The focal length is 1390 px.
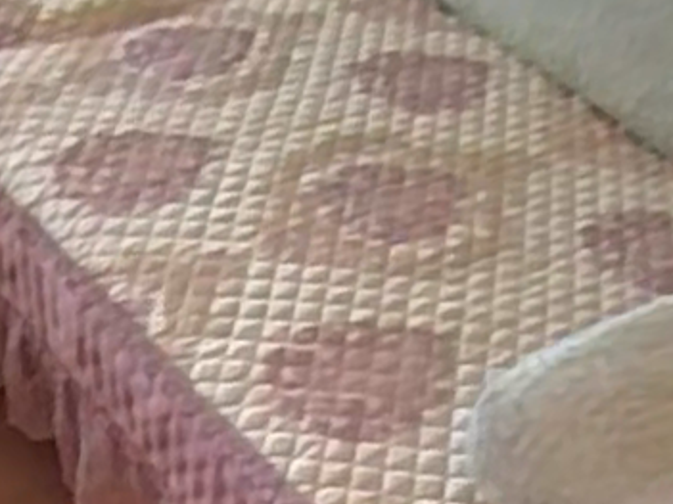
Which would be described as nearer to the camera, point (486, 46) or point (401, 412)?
point (401, 412)

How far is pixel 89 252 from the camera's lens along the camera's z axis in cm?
122.6

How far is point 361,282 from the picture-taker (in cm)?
115.7

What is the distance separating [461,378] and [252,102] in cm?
41.5

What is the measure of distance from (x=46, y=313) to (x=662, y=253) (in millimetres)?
567

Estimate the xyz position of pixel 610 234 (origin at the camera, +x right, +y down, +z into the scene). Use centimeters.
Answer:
(24.1, -1.5, 122.8)

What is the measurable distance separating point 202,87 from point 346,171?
7.57 inches

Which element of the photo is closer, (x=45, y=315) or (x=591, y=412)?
(x=591, y=412)

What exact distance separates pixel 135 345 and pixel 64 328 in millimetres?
152

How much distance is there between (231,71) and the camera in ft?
4.538

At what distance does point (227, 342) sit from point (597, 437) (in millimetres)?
355

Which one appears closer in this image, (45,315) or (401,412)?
(401,412)

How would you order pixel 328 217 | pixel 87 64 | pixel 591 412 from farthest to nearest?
pixel 87 64, pixel 328 217, pixel 591 412

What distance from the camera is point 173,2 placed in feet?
5.028

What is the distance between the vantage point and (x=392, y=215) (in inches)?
48.32

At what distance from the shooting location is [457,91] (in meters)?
1.389

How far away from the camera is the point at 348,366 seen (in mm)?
1081

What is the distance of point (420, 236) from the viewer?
3.987ft

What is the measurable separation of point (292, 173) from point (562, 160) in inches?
10.37

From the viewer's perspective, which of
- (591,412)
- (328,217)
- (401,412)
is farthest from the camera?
(328,217)

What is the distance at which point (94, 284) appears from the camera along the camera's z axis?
3.891 feet

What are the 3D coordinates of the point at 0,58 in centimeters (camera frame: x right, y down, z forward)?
(-34.3, -19.8, 142.7)

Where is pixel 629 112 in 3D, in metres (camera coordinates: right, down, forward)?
(0.285, -0.136, 1.360)
